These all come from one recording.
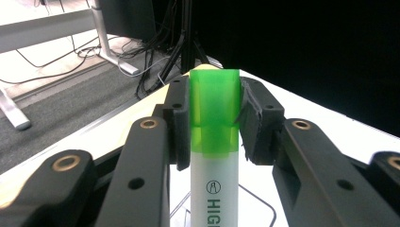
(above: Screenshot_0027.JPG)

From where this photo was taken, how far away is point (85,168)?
That's 0.2 ft.
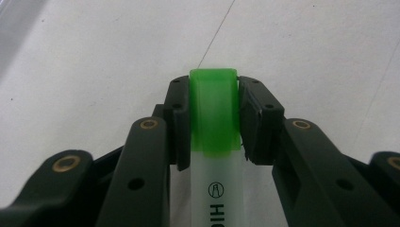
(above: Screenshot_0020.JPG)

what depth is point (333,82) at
Point (333,82) sits about 0.4 ft away.
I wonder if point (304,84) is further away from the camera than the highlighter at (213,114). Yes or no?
yes
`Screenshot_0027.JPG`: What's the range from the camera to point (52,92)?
The camera is 4.4 ft from point (52,92).
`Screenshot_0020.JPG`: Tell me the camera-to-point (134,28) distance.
Looks like 0.4 ft.
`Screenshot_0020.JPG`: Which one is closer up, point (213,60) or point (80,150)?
Point (80,150) is closer.
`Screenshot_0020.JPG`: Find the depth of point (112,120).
0.4 ft, roughly.
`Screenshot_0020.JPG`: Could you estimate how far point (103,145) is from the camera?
About 0.4 ft.
